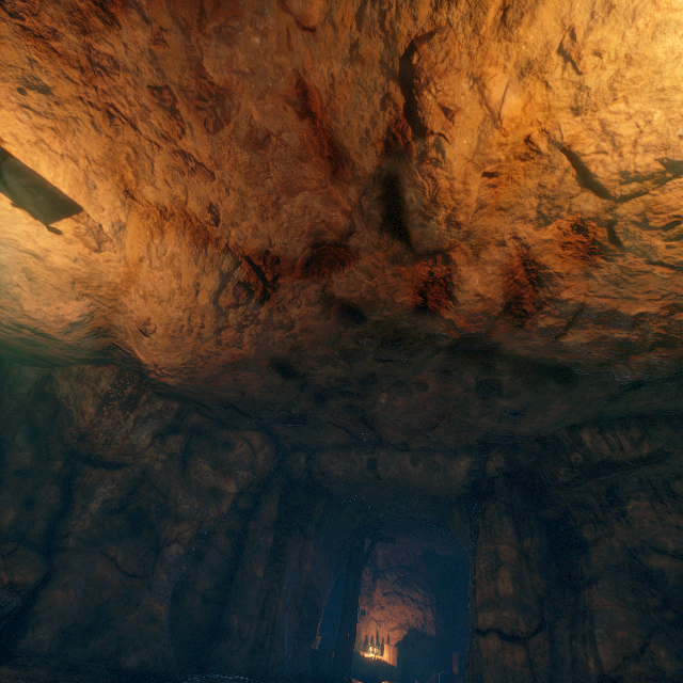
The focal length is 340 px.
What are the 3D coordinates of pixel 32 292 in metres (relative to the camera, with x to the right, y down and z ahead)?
(-5.31, -0.83, 5.87)

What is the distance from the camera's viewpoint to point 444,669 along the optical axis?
1323 cm

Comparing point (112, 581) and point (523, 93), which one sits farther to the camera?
point (112, 581)

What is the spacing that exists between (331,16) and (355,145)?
1021mm

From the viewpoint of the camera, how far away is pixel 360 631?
50.1 ft

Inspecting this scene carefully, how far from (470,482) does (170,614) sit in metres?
7.78

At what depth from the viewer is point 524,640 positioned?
6.14 metres

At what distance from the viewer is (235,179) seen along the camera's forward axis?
13.6 ft

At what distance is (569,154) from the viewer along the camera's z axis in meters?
3.15

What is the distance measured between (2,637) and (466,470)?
9355 mm

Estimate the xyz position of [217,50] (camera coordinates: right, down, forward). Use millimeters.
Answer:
(-1220, -2854, 3352)

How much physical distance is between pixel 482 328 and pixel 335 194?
2.64m

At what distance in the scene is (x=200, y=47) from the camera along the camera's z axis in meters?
3.36

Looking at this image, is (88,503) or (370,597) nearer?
(88,503)

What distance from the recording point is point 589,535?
7.03 meters

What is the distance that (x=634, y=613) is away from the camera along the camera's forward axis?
5.84 meters

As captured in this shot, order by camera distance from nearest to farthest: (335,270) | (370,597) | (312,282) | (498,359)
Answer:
(335,270), (312,282), (498,359), (370,597)

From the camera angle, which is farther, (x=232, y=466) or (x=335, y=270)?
(x=232, y=466)

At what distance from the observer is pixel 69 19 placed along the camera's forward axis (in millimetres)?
3357

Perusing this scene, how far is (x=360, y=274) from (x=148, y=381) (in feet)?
20.3

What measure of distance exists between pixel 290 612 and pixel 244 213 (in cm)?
1084

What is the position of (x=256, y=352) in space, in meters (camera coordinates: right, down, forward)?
(-1.51, 0.20, 6.08)

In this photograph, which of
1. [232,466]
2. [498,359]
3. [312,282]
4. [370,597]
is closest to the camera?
[312,282]
